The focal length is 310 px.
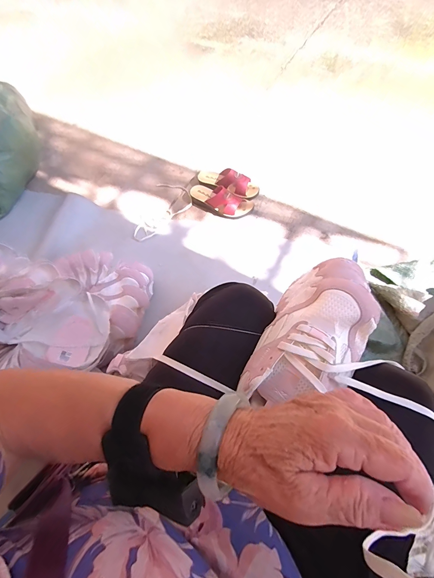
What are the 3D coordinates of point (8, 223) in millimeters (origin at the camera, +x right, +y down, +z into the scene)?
(-750, -238, 1099)

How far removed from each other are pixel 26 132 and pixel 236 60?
1072 millimetres

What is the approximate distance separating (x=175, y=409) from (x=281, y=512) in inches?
3.29

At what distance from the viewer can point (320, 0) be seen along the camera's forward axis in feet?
5.662

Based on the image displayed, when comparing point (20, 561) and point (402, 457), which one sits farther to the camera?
point (20, 561)

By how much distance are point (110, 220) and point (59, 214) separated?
0.586 ft

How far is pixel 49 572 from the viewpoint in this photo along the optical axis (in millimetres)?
182

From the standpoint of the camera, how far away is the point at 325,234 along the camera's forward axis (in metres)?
0.987

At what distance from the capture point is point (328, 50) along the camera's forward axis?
148.3cm

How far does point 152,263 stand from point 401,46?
1597 mm

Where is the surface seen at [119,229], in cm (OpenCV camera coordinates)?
(-32.9, -20.0, 103.2)

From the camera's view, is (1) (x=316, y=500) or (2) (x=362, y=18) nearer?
(1) (x=316, y=500)

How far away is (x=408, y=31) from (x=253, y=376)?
6.675 feet

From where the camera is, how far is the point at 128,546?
20.7 centimetres

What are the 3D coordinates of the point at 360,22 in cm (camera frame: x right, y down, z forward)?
(75.6, -140.4, 160.4)

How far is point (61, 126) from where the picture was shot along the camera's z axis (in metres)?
1.321

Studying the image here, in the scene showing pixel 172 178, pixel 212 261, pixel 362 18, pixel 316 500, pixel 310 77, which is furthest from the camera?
pixel 362 18

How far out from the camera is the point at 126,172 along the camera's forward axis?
118.3 cm

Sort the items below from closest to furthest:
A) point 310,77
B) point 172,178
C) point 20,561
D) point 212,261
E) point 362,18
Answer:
point 20,561, point 212,261, point 172,178, point 310,77, point 362,18

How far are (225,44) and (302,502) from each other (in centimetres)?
196.6

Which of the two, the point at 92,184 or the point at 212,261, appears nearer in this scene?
the point at 212,261

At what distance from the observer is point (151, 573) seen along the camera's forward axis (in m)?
0.198

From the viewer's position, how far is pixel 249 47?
61.05 inches
